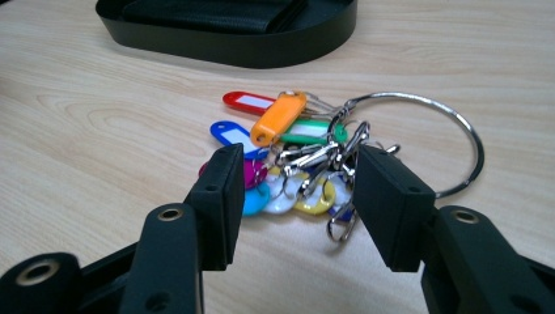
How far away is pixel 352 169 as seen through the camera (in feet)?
0.508

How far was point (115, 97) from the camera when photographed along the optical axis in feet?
0.798

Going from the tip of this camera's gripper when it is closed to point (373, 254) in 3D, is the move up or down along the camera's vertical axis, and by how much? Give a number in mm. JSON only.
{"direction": "down", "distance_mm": 39}

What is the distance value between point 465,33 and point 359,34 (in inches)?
3.39

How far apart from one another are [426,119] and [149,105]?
20.5 cm

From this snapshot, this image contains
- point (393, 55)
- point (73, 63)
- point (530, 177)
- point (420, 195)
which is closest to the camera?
point (420, 195)

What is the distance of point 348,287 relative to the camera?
0.125m

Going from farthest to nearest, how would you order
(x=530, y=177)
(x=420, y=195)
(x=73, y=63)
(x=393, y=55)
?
(x=73, y=63), (x=393, y=55), (x=530, y=177), (x=420, y=195)

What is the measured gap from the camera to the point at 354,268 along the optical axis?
129mm

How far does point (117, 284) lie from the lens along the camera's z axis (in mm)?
62

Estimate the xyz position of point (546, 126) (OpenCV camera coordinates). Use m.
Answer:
(0.158, -0.018, 0.165)

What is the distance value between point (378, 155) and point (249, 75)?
169 mm

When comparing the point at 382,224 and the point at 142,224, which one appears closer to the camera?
the point at 382,224

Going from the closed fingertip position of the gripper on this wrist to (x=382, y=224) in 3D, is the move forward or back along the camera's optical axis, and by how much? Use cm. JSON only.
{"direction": "back", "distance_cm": 3.1}

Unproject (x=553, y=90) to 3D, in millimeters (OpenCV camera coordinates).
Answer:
(178, -42, 183)

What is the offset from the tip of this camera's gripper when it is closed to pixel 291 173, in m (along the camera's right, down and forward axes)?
(-0.001, 0.002, 0.040)

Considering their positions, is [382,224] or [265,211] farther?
[265,211]

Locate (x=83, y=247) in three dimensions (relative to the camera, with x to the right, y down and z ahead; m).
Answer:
(-0.106, 0.050, 0.155)

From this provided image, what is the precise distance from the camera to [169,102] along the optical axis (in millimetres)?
229

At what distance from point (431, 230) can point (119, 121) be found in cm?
22.7

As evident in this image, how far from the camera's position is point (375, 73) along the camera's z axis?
0.714 feet

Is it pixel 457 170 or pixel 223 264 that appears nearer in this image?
pixel 223 264

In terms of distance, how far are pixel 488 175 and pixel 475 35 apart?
14.6cm

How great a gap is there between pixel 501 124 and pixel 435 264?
0.149 meters

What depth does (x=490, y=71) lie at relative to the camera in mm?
203

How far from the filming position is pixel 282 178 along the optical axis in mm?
154

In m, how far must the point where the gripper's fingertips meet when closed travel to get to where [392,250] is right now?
0.046
